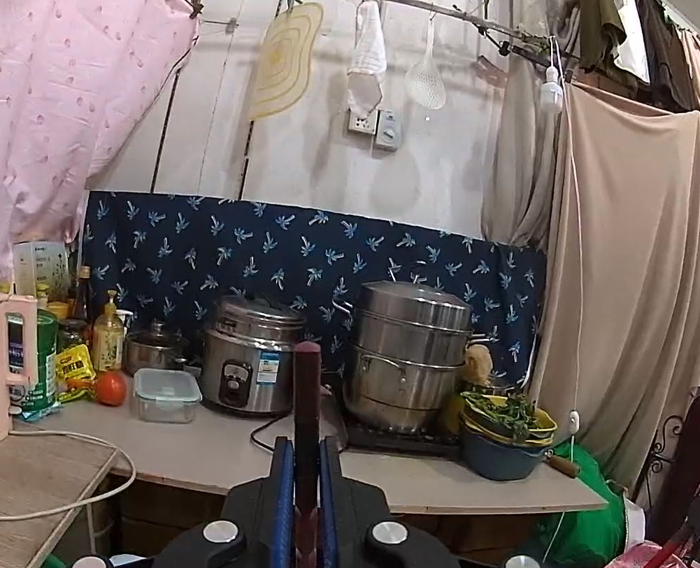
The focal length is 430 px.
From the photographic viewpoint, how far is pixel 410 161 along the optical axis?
54.45 inches

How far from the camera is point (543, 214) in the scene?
1.30 metres

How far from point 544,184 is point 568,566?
1.14 metres

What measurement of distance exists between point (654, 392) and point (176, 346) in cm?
152.1

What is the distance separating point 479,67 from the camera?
140.6cm

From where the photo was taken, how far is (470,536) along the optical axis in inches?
33.78

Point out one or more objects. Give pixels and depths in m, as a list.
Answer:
- dark chopstick (306, 413): 0.105 m

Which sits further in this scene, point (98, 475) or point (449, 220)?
point (449, 220)

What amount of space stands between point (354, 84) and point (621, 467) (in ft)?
4.98

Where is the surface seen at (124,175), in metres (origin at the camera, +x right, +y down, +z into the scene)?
(-0.706, -0.368, 1.209)

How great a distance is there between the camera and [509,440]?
0.82 m

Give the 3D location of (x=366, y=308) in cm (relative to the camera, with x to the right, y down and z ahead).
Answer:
(3.8, 5.5, 97.2)

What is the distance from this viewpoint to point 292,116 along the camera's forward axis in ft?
4.29

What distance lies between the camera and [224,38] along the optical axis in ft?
4.06

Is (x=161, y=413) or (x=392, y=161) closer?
(x=161, y=413)

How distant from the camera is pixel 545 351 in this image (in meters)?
1.22

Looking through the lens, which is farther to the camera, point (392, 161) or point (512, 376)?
point (392, 161)

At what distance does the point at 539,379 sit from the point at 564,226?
1.560 ft
